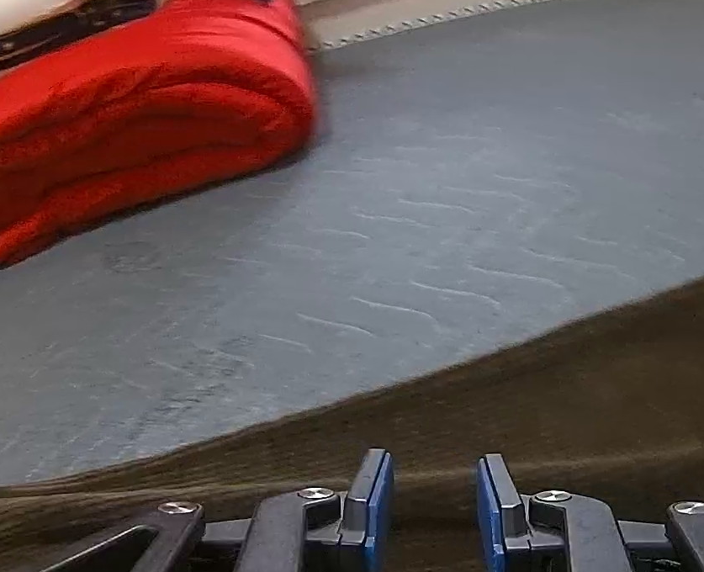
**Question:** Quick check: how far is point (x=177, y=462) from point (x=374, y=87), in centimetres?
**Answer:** 77.1cm

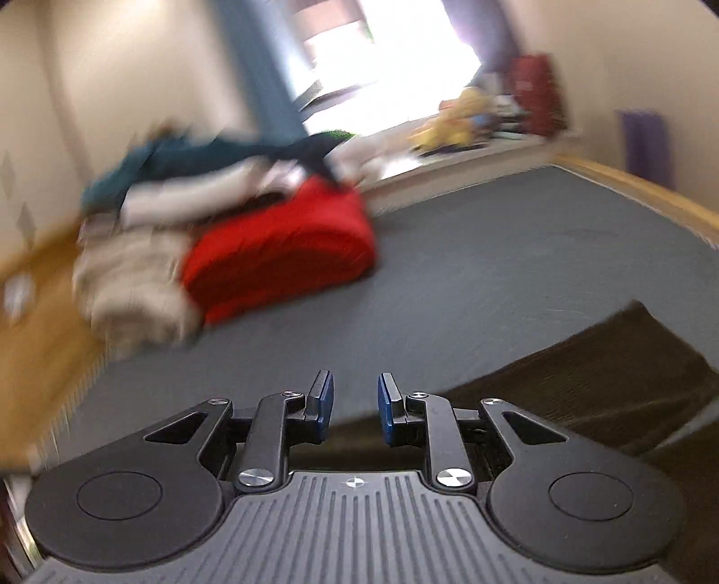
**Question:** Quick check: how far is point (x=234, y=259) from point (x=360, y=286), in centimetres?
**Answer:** 36.8cm

